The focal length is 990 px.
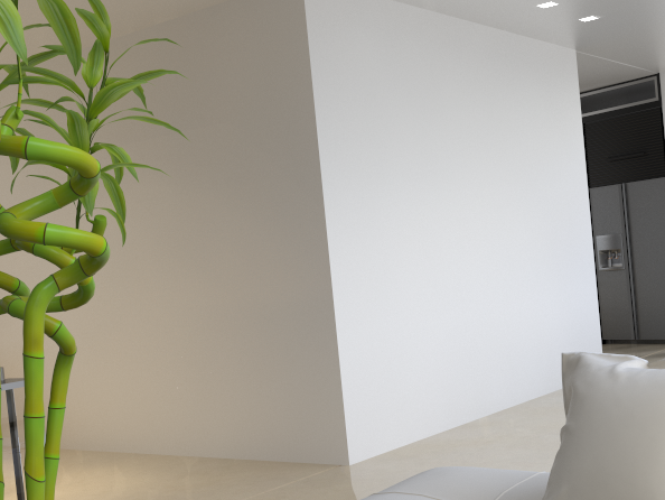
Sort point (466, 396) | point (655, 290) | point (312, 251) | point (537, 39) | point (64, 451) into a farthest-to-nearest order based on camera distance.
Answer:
point (655, 290)
point (537, 39)
point (64, 451)
point (466, 396)
point (312, 251)

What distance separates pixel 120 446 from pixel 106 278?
1220 mm

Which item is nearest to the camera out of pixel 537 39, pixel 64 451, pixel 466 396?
pixel 466 396

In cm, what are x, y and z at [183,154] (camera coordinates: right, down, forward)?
(-98, -63, 660)

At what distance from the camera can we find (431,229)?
22.3 ft

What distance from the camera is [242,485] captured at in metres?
5.59

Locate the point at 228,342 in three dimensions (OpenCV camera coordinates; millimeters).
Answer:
(-672, 600, 6429)

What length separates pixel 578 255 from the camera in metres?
8.63

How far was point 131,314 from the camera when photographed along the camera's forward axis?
23.0ft

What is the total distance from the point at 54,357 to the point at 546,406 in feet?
12.3

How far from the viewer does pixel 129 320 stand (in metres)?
7.02

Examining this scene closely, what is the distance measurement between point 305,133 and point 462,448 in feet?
7.01

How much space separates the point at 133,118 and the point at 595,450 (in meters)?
1.28

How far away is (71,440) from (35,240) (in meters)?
6.92

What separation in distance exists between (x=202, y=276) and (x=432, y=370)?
167 cm

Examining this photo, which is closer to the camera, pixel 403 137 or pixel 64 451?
pixel 403 137

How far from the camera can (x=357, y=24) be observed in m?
6.32

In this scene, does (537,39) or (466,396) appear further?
(537,39)

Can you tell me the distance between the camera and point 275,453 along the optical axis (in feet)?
20.4

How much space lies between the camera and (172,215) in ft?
22.0

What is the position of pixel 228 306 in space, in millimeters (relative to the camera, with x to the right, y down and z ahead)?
(-668, 366, 6412)

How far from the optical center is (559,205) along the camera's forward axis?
841cm

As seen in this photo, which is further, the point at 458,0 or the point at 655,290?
the point at 655,290
